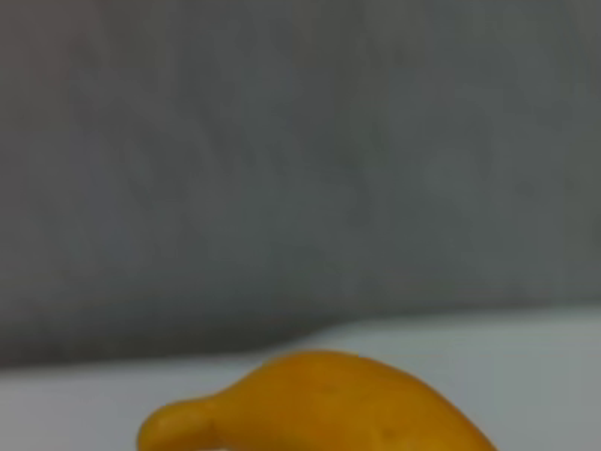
The camera sees the spot at x=524, y=388 at a depth of 457mm.
A straight line from the spot at x=345, y=80 to the spot at x=487, y=207 would be 98mm long.
Seen from the camera, the spot at x=354, y=153 lies at a depth of 476mm.
The spot at x=579, y=192 is at a depth of 462mm.
In camera coordinates, the spot at x=345, y=80 has a depth of 461mm.
The spot at x=487, y=207 is at a depth of 475mm.
